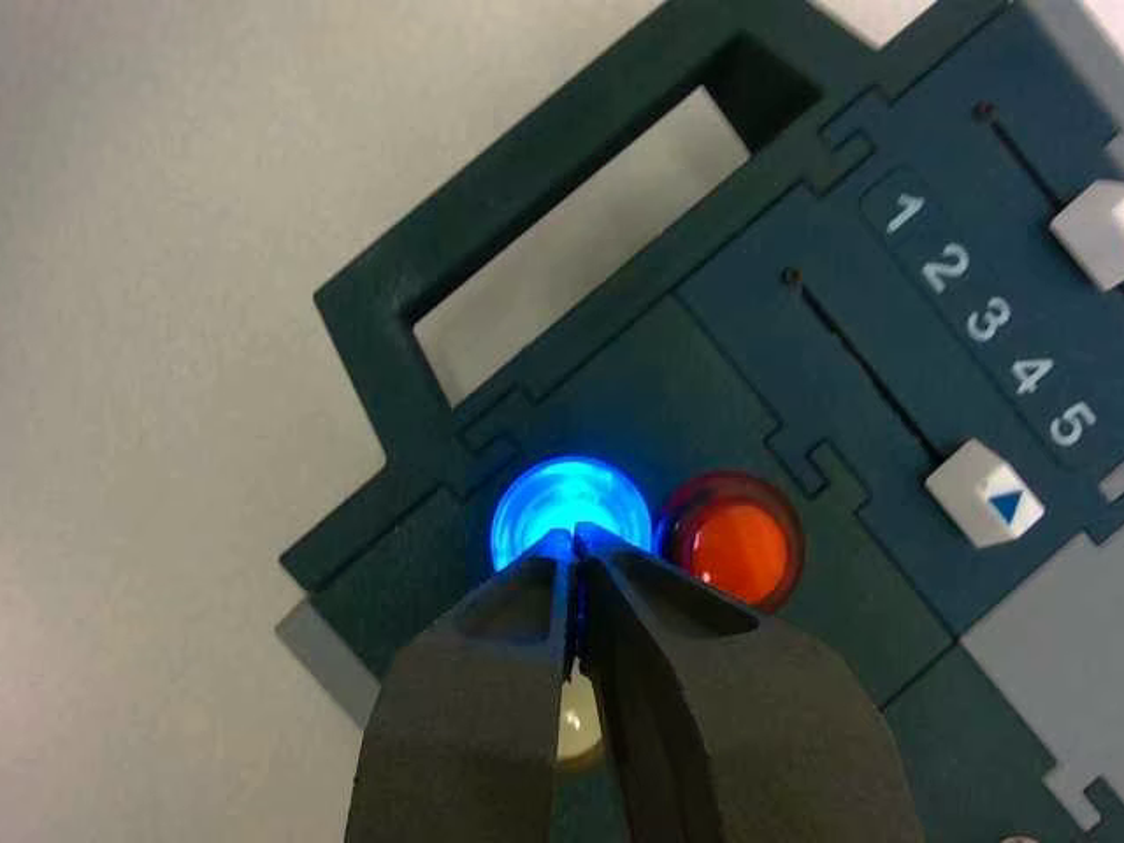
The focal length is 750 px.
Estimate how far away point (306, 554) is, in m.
0.154
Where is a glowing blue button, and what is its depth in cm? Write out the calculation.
Position in the image: (566, 501)
Endpoints: (492, 518), (645, 498)
Size in pixels = √((645 - 492)² + (518 - 498)²) = 154 px
True size ≈ 3.2 cm
Distance from the camera = focal length × true size / size in pixels = 750 × 3.2 / 154 = 15.6 cm
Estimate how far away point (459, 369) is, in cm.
24.2
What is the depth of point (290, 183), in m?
0.238
